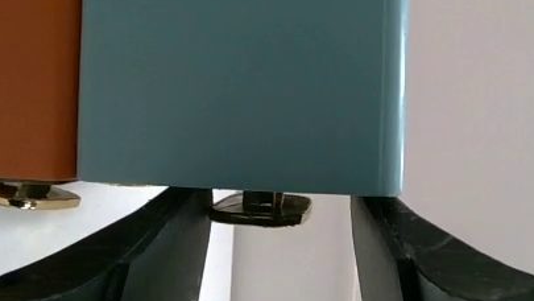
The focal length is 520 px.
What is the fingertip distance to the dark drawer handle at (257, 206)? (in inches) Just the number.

0.9

